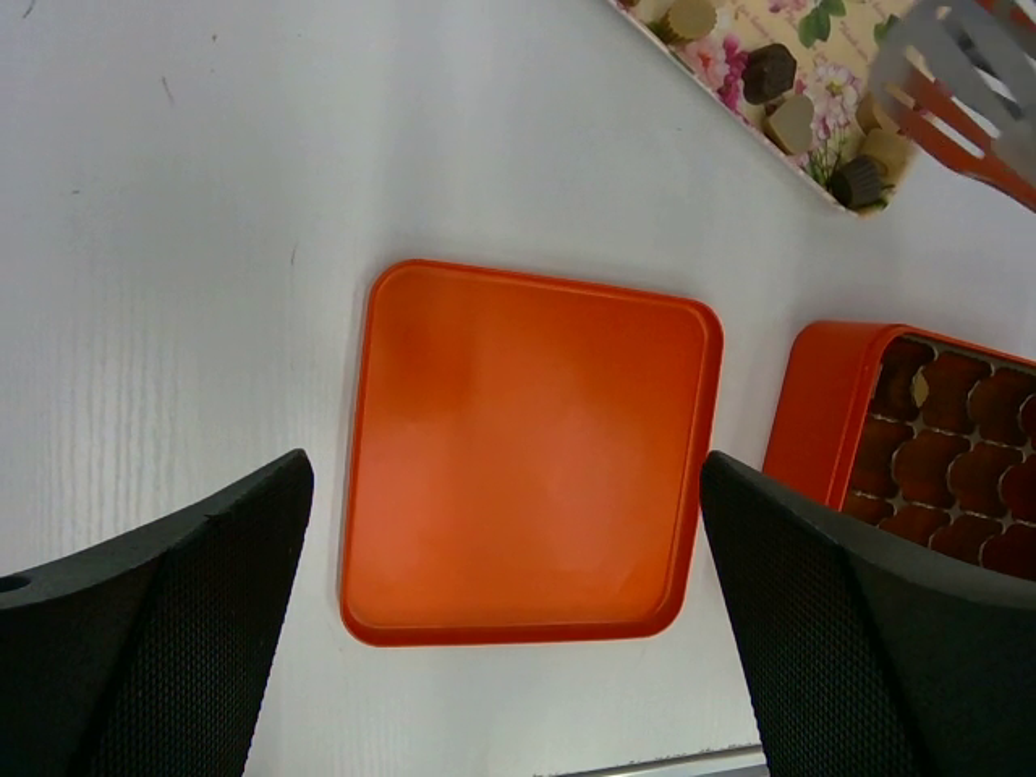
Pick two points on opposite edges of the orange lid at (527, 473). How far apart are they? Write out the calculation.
True size ≈ 18.8 cm
Edges: (509, 641), (550, 279)
Apparent size = √((550 - 509)² + (641 - 279)²) = 364 px
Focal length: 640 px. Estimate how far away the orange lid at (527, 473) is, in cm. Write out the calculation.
Depth = focal length × true size / apparent size = 640 × 18.8 / 364 = 33.1 cm
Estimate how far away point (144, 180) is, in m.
0.26
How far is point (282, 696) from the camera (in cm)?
30.2
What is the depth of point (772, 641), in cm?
11.0
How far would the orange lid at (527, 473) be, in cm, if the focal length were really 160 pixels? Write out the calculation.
Depth = focal length × true size / apparent size = 160 × 18.8 / 364 = 8.3 cm
